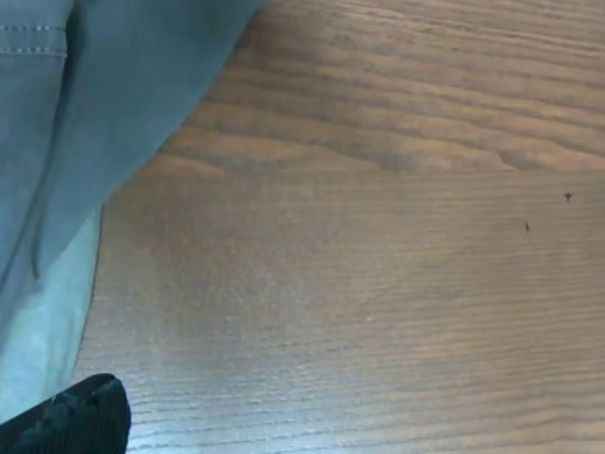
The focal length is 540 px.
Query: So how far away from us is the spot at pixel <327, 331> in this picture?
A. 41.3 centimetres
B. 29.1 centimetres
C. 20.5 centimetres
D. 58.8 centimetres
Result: B
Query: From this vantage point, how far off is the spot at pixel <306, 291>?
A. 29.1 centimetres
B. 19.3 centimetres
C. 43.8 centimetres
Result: A
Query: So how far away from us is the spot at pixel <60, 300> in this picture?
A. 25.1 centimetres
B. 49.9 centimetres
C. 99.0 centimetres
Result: A
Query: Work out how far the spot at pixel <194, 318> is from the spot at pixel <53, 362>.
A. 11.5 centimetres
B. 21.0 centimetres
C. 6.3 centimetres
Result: C
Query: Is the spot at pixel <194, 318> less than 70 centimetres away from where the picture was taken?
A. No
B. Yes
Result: B
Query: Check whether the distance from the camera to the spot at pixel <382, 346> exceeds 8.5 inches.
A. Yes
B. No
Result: A
